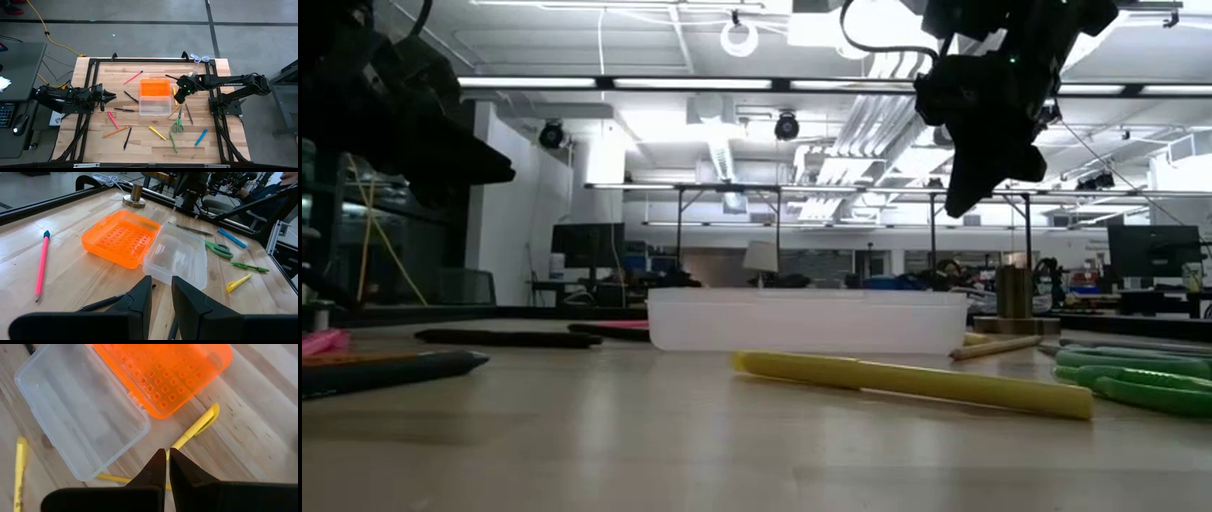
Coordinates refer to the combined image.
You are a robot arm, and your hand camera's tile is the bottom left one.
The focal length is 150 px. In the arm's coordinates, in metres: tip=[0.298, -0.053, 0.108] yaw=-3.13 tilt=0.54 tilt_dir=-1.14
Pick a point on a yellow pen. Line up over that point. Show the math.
Yellow pen: at (198, 428)
Where the gripper would land: (178, 451)
Error right in the image ≈ 0.028 m
Error up in the image ≈ 0.033 m
Image right, in the arm's axes = (cos(yaw), sin(yaw)) = (cos(-3.13), sin(-3.13)) = (-1.000, -0.012)
Image up, in the arm's axes = (-sin(yaw), cos(yaw)) = (0.012, -1.000)
Move = error right × image right + error up × image up = 0.028 × (-1.000, -0.012) + 0.033 × (0.012, -1.000) = (-0.028, -0.033) m
Goal = tip + move = (0.298, -0.053) + (-0.028, -0.033) = (0.270, -0.086) m
Length of the move = √((-0.028)² + (-0.033)²) = 0.043 m
Lined up to begin with (within 0.02 m)? 0.043 ≥ 0.02, so no
